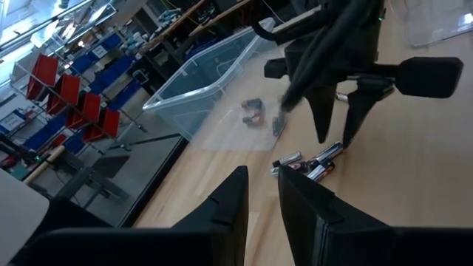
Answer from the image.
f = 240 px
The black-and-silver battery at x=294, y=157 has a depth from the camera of 13.4 inches.
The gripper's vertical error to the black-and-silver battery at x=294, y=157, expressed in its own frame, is 3.6 inches down.
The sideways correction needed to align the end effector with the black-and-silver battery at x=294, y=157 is 2.7 inches right.
